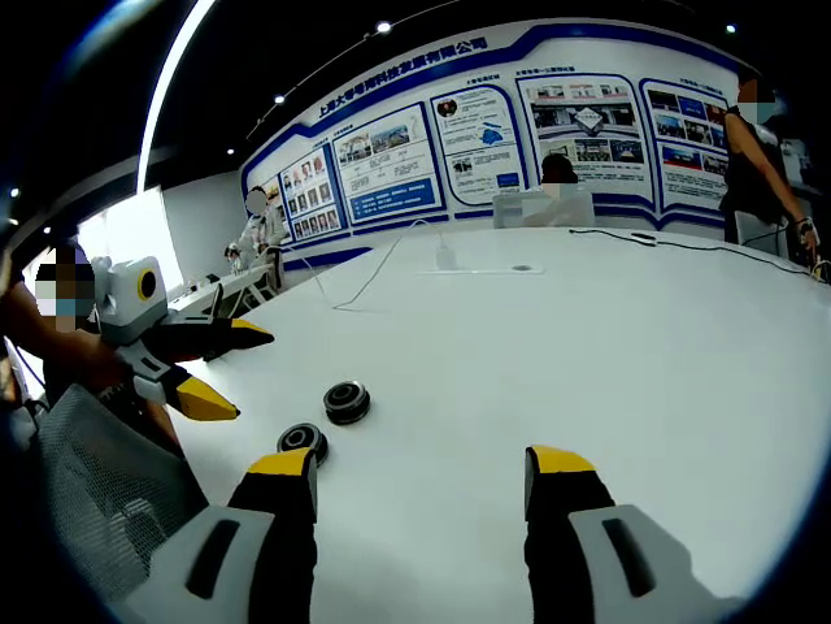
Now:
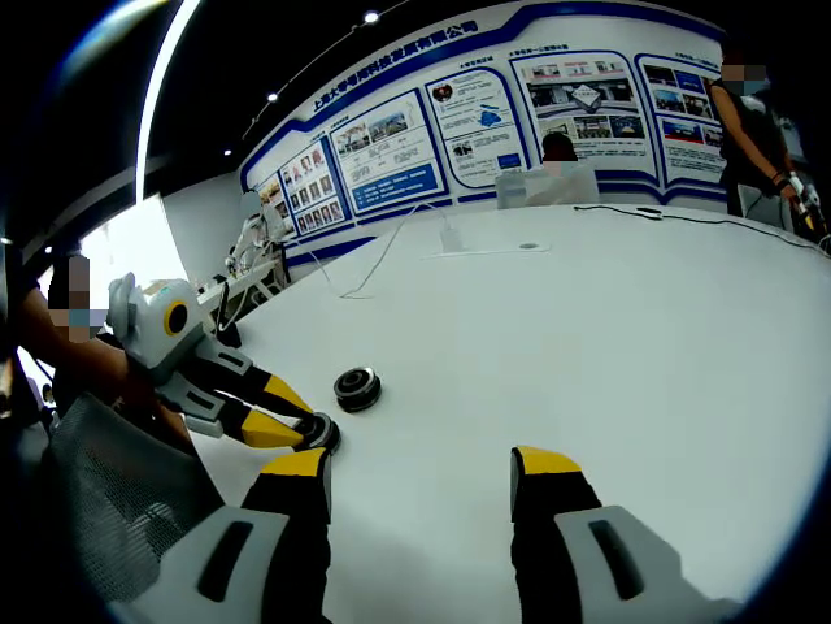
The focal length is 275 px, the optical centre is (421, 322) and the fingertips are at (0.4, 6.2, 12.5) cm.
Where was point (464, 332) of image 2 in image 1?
[455, 351]
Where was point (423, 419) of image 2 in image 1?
[413, 435]
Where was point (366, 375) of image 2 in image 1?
[356, 389]
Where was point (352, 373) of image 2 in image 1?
[342, 387]
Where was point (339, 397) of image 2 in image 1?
[328, 409]
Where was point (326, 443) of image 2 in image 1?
[313, 450]
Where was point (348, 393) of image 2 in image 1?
[338, 406]
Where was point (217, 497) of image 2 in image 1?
[204, 501]
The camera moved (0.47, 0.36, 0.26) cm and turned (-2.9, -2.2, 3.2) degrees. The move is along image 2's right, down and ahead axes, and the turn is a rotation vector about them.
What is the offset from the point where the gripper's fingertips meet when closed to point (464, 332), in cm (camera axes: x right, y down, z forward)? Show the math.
Same point in image 1: (455, 351)
Lens distortion: small
With the camera's turn undone = (455, 351) rotated by (2.9, 2.2, -3.2) degrees = (467, 335)
Shift in x = 467 - 464 = 3 px, too small to triangulate
Depth by eye ≈ 30.3 cm
Right of the camera = (x - centre x) * depth / focal length = (464 - 421) * 30.3 / 275 = 4.7 cm
Down from the camera = (y - centre y) * depth / focal length = (332 - 322) * 30.3 / 275 = 1.1 cm
From the fingertips = (right, down, depth) - fingertips = (4.7, 1.1, 30.3) - (0.4, 6.2, 12.5) = (4.3, -5.1, 17.8) cm
Would the fingertips close on that exact spot? no
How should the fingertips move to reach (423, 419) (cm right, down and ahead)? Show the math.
Same point in image 1: (413, 435)
Lens distortion: small
With the camera's turn undone = (413, 435) rotated by (2.9, 2.2, -3.2) degrees = (429, 419)
Shift in x = 429 - 423 = 6 px, too small to triangulate
Depth by eye ≈ 20.6 cm
Right of the camera ≈ 0.2 cm
Down from the camera ≈ 7.6 cm
From the fingertips = (right, down, depth) - fingertips = (0.2, 7.6, 20.6) - (0.4, 6.2, 12.5) = (-0.2, 1.4, 8.1) cm
Would the fingertips close on that exact spot? no
